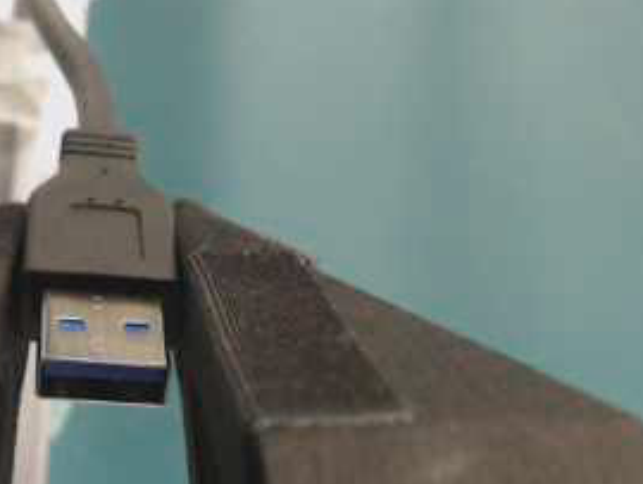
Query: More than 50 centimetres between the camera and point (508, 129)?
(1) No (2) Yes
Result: (1) No
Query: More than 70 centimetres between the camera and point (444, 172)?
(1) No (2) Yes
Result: (1) No
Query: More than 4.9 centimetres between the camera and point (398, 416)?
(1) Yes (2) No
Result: (1) Yes
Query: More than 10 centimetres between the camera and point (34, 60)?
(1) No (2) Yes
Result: (2) Yes
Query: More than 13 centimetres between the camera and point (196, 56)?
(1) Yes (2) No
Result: (1) Yes
